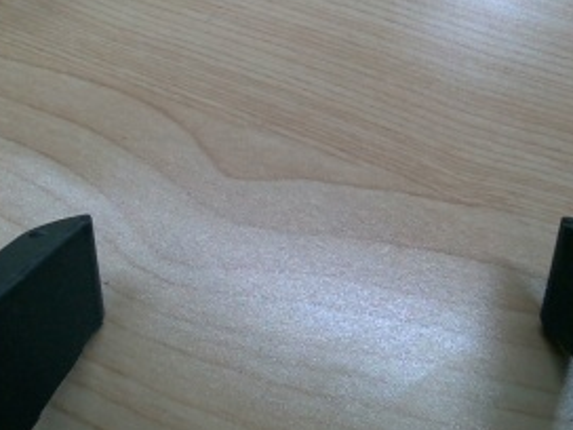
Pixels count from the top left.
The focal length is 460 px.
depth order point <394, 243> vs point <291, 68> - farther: Point <291, 68>
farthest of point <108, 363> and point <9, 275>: Point <108, 363>
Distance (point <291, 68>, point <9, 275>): 9.1 centimetres
